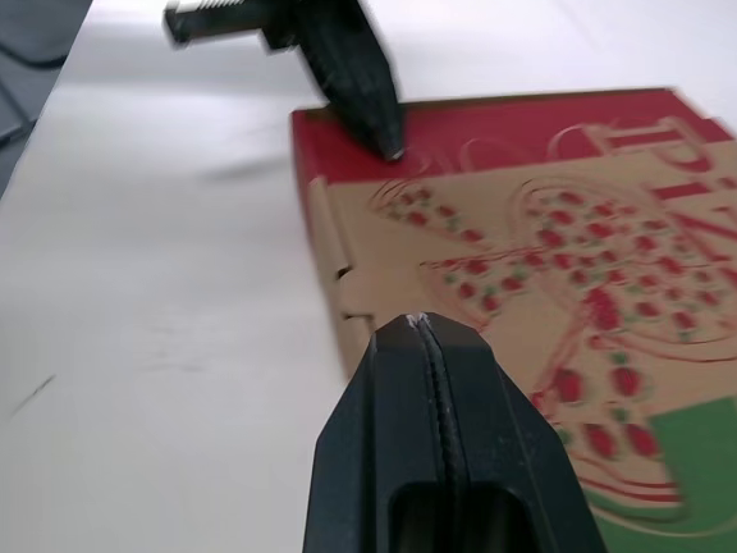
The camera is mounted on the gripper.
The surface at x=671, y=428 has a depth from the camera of 13.8 cm.
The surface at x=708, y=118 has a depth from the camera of 24.9 cm.
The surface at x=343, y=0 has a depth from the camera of 21.1 cm.
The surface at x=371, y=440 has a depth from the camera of 6.3 cm.
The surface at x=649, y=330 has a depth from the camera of 16.1 cm.
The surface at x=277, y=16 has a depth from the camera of 22.0 cm.
